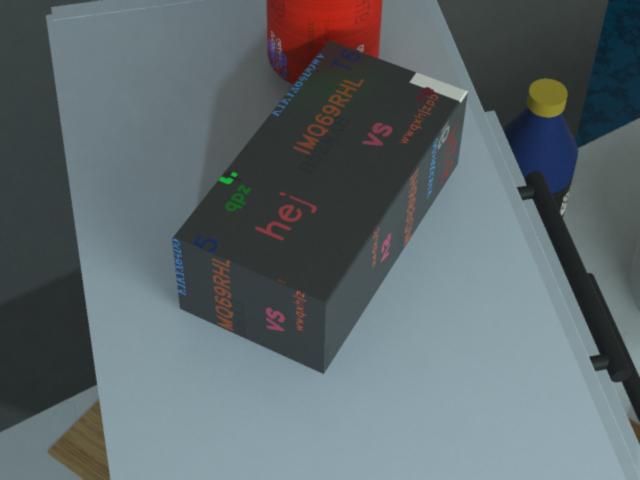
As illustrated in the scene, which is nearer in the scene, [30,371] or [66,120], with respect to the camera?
[66,120]

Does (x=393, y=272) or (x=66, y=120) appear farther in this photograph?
(x=66, y=120)

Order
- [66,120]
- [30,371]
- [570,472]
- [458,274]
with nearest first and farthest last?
[570,472], [458,274], [66,120], [30,371]

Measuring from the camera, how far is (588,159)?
1.268 m

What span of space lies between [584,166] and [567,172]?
209mm

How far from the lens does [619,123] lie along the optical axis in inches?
88.51

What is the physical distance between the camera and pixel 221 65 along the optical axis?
0.707m

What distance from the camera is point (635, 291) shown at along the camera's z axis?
1153mm

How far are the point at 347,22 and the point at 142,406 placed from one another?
0.719 ft

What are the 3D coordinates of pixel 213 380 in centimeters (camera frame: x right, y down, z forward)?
(-4.7, 6.2, 57.9)

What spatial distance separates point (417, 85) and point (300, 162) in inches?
2.95

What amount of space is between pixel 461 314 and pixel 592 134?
1688 mm

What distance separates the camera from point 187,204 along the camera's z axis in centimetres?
64.4

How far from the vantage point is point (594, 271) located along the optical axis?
1180 millimetres

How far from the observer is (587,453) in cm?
55.8

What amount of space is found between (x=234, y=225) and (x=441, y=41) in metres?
0.213

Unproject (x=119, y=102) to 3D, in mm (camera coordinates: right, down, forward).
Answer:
(-105, -72, 688)

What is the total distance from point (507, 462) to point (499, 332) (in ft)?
0.221

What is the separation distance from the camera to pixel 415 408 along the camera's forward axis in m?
0.571

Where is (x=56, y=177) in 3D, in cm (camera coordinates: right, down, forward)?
(-26.0, -6.2, 129.1)

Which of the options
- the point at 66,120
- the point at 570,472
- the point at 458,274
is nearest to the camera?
the point at 570,472

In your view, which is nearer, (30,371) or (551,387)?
(551,387)

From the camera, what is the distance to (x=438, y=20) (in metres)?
0.753
